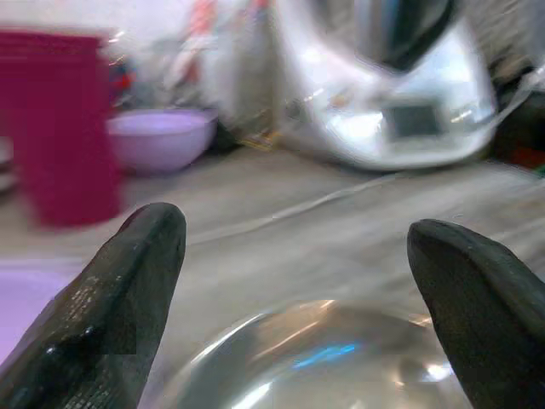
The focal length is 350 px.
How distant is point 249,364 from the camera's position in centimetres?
15.5

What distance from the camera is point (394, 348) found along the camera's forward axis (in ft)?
0.542

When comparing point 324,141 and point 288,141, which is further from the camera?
point 288,141

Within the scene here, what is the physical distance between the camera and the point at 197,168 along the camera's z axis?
46.2cm

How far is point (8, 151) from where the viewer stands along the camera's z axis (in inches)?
10.42

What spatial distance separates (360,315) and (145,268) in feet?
0.434

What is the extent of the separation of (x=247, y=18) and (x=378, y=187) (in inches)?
13.78

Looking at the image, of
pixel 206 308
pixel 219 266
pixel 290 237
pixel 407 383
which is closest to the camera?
pixel 407 383

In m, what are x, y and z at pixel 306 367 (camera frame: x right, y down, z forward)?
(0.013, 0.076, 0.160)

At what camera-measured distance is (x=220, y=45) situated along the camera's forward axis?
0.527 metres

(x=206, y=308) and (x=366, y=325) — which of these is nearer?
(x=366, y=325)

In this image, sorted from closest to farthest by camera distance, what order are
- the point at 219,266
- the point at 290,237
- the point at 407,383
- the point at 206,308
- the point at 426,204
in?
the point at 407,383 → the point at 206,308 → the point at 219,266 → the point at 290,237 → the point at 426,204

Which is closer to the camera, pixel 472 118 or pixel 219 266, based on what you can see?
pixel 219 266

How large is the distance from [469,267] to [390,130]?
0.400m

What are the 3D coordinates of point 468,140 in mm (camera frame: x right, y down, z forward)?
(262, -87, 476)

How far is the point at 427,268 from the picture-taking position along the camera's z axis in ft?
0.301

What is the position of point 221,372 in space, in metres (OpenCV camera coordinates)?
(-0.024, 0.072, 0.147)

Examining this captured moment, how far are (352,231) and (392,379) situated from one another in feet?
0.548

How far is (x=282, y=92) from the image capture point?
0.479 metres

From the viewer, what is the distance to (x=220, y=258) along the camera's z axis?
270mm

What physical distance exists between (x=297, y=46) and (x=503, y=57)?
44.3 centimetres

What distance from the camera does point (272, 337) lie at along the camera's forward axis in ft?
0.536

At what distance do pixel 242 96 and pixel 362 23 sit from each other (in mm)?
218
